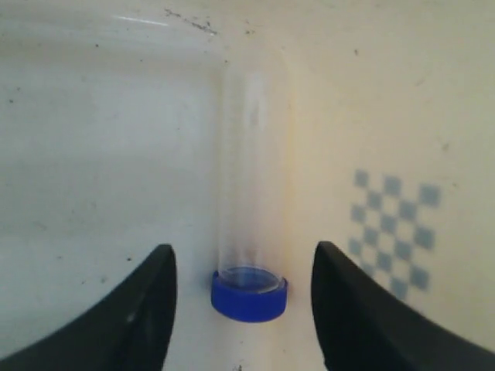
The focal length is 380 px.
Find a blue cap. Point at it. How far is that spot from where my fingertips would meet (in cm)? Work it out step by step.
Where the fingertips would meet: pixel (244, 270), depth ≈ 12.0 cm
Blue cap: pixel (243, 305), depth ≈ 16.0 cm
Ahead = object depth − fingertip depth = 16.0 − 12.0 = 4.0 cm
Right of the fingertips ≈ -0.1 cm
Down from the fingertips ≈ 2.5 cm
Straight-line distance = √(ahead² + right² + down²) = √(4.0² + (-0.1)² + 2.5²) = 4.7 cm
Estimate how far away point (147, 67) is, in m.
0.16
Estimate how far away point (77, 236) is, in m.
0.16
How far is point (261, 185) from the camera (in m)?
0.19
